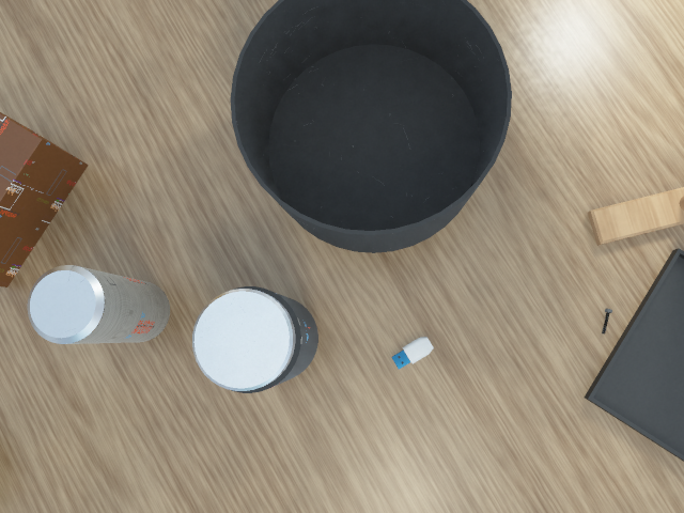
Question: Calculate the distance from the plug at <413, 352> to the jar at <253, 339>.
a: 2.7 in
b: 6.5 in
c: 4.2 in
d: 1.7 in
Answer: b

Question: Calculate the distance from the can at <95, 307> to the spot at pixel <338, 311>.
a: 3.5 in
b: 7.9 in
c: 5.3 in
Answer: b

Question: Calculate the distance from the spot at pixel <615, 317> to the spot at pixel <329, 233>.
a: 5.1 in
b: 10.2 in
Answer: b

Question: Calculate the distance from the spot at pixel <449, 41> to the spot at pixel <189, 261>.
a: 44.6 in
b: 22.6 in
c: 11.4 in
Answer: c

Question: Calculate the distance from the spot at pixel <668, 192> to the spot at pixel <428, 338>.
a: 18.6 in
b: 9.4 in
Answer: b

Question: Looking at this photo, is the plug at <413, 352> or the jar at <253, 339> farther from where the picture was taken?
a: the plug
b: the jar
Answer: a

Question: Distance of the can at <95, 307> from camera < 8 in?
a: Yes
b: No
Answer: b

